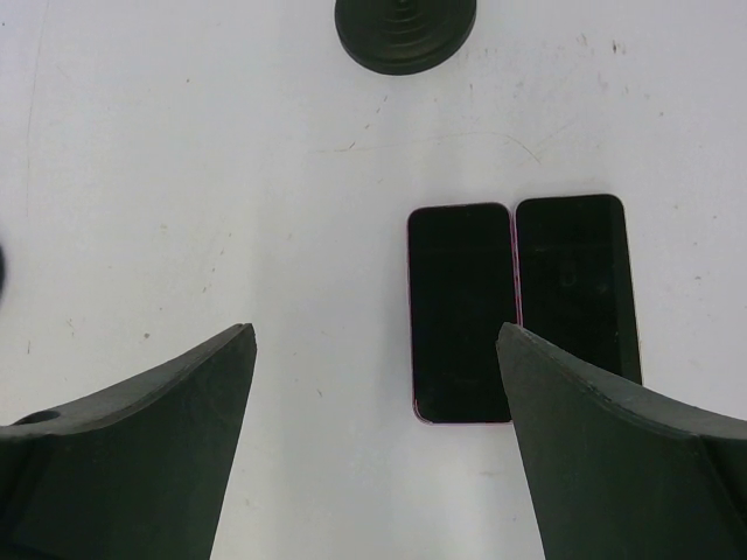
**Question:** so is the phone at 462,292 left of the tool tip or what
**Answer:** No.

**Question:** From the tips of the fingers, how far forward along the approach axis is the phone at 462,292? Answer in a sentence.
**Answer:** Along where the gripper points, the separation between its tips and the phone at 462,292 is 106 mm.

